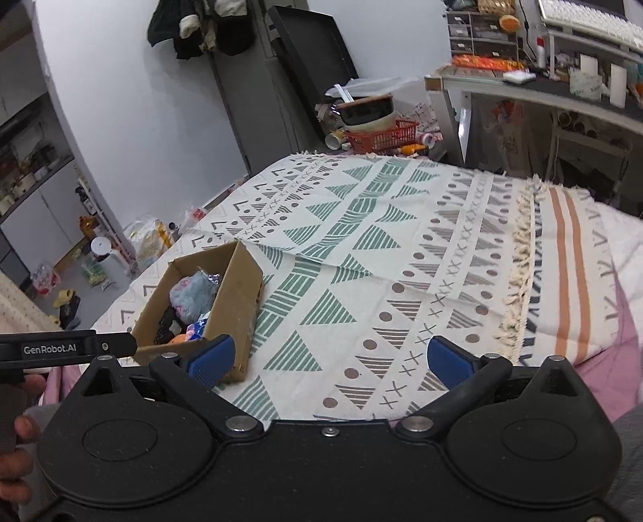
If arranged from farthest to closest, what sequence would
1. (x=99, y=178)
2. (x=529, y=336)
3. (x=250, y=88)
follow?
(x=250, y=88)
(x=99, y=178)
(x=529, y=336)

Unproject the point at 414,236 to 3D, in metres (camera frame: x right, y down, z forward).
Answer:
(0.142, -0.048, 0.496)

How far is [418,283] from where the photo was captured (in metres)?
0.42

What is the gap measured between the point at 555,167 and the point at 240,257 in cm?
98.6

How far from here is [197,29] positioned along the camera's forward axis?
100.9cm

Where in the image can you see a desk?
(563, 92)

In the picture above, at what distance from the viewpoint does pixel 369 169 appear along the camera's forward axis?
2.361 feet

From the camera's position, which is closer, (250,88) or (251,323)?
(251,323)

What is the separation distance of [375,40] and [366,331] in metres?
1.10

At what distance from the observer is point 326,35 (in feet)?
3.00

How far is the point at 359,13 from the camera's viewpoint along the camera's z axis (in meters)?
0.86

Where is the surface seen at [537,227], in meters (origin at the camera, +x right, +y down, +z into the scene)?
(0.371, -0.067, 0.444)

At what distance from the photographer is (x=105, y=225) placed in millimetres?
1413

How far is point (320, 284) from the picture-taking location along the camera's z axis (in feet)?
1.53

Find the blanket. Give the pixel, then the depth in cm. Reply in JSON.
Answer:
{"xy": [402, 261], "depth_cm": 46.3}

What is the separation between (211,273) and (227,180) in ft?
4.85

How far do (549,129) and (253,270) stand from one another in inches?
37.33

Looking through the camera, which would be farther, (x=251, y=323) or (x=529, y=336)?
(x=251, y=323)

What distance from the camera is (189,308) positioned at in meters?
0.41
